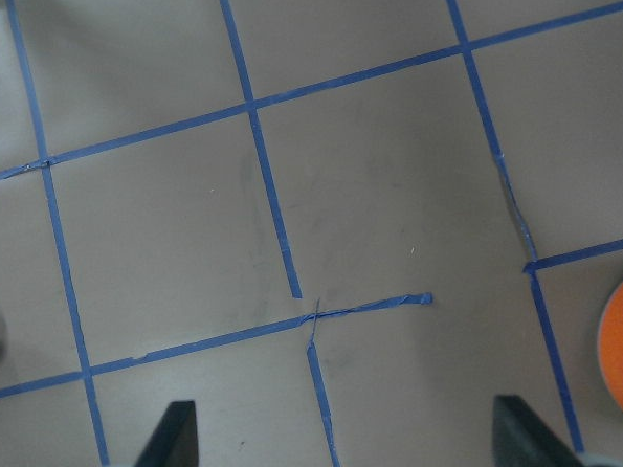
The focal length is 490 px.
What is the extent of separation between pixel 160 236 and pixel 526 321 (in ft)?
1.29

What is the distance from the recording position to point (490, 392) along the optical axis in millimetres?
495

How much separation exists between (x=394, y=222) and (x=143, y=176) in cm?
27.6

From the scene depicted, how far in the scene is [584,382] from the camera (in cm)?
48.8

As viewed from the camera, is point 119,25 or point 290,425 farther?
point 119,25

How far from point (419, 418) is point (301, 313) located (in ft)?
0.53

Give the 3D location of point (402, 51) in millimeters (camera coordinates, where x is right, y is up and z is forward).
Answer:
(97, 193, 518)

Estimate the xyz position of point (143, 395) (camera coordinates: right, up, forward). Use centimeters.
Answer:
(-18.0, -17.4, 52.2)

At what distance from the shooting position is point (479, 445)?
0.49 metres

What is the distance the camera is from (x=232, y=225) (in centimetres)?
52.3

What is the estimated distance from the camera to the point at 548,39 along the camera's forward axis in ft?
1.66

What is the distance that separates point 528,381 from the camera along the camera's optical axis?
1.615ft

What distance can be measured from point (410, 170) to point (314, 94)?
0.13 m

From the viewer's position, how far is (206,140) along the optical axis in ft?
1.74

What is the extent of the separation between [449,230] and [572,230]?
0.12 m

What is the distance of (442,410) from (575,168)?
28.2cm

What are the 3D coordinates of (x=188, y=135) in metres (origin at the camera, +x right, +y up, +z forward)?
(-0.134, 0.107, 0.532)

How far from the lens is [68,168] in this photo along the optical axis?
53.8 centimetres

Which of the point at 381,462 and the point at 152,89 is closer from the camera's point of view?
the point at 381,462

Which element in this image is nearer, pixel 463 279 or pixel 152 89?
pixel 463 279

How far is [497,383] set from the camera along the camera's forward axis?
0.49 m
